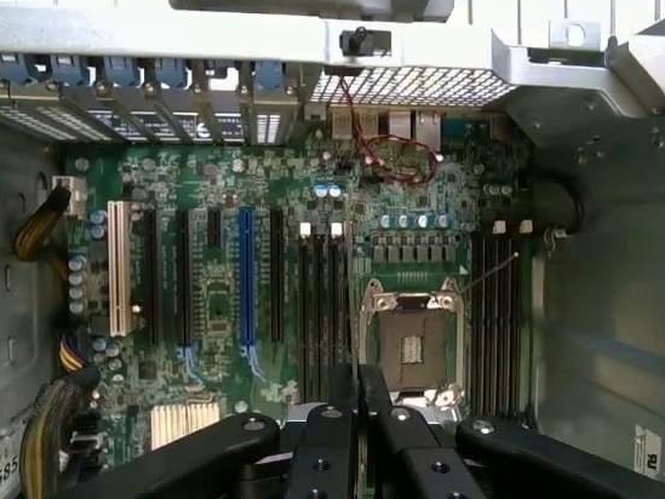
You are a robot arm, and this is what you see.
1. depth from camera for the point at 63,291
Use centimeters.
31.5 cm
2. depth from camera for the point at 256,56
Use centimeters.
17.3 cm
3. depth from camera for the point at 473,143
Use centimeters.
34.8 cm
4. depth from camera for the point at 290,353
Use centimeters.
33.3 cm
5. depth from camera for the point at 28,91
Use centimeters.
19.7 cm
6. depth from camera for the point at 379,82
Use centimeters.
25.3 cm
